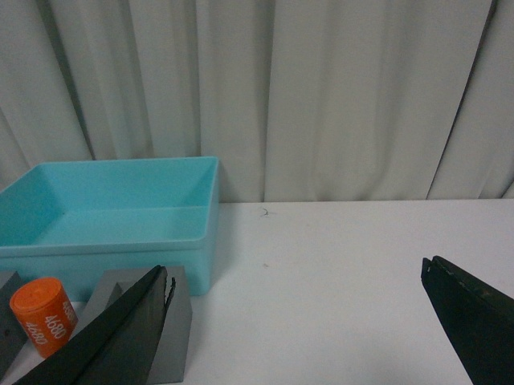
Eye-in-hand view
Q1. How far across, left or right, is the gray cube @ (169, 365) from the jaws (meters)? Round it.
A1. Measured sideways from the fingers, the position of the gray cube @ (169, 365) is 0.09 m left.

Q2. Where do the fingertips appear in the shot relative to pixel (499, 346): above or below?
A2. In the shot, the fingertips are above pixel (499, 346).

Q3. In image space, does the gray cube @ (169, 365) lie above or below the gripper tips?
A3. In the picture, the gray cube @ (169, 365) is below the gripper tips.

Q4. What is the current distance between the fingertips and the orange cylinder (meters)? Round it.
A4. The gap from the gripper tips to the orange cylinder is around 0.32 m.

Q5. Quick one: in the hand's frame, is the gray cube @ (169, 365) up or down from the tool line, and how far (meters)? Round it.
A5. The up/down offset of the gray cube @ (169, 365) from the tool axis, in the gripper's own frame, is 0.23 m down.

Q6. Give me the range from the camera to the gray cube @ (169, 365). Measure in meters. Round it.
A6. The z-distance from the camera to the gray cube @ (169, 365) is 0.31 m.

